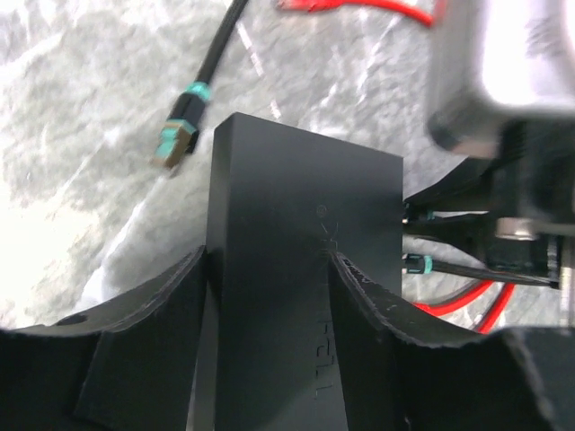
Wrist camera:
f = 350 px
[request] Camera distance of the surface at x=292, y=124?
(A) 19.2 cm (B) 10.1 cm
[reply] A
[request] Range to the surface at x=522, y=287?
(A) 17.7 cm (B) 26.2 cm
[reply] B
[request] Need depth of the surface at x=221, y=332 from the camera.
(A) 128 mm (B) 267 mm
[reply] A
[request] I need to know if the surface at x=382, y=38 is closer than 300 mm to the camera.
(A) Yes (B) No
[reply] A
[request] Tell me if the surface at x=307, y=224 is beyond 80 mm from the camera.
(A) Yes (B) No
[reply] A
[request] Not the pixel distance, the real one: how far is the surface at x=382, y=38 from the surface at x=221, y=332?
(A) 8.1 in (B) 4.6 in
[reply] A
